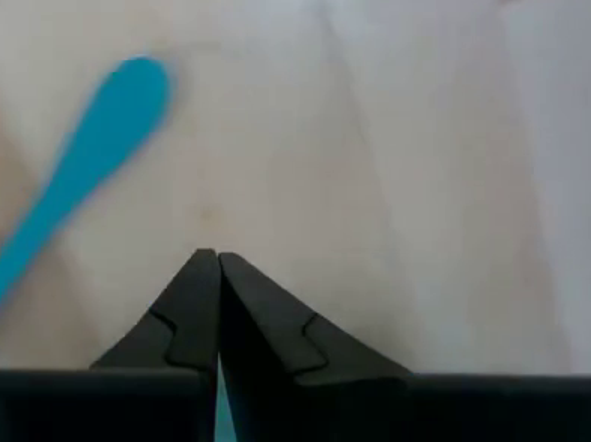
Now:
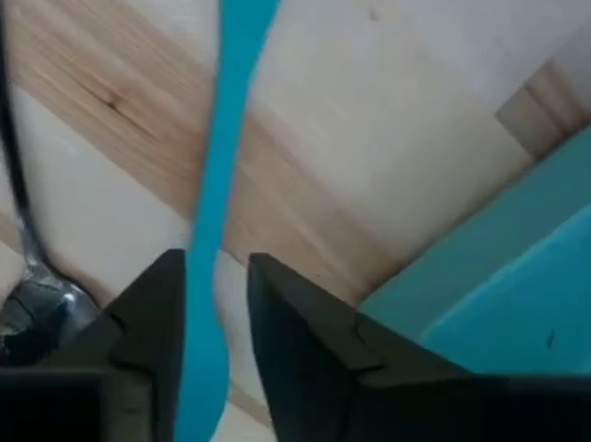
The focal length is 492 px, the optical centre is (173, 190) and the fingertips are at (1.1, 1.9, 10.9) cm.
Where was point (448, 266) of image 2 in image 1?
out of view
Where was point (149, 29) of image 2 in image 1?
out of view
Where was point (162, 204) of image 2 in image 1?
out of view
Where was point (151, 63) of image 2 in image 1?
out of view
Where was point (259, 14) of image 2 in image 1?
[103, 161]
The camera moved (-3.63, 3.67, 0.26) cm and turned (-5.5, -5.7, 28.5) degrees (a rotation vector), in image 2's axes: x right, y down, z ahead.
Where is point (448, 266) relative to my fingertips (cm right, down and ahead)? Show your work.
In image 1: out of view, so can't triangulate
Depth by eye ≈ 15.0 cm
Right of the camera = (x − centre x) × depth / focal length = (448 − 173) × 15.0 / 492 = 8.4 cm
Down from the camera = (y − centre y) × depth / focal length = (266 − 190) × 15.0 / 492 = 2.3 cm
Offset = (right, down, depth) − fingertips = (8.4, 2.3, 15.0) − (1.1, 1.9, 10.9) = (7.3, 0.4, 4.1) cm
If I closed now, would that point be between the fingertips? no
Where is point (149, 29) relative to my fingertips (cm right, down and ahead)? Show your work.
In image 1: out of view, so can't triangulate
Depth by eye ≈ 14.1 cm
Right of the camera = (x − centre x) × depth / focal length = (149 − 173) × 14.1 / 492 = -0.7 cm
Down from the camera = (y − centre y) × depth / focal length = (29 − 190) × 14.1 / 492 = -4.6 cm
Offset = (right, down, depth) − fingertips = (-0.7, -4.6, 14.1) − (1.1, 1.9, 10.9) = (-1.8, -6.5, 3.2) cm
If I closed now, would that point be between the fingertips? no
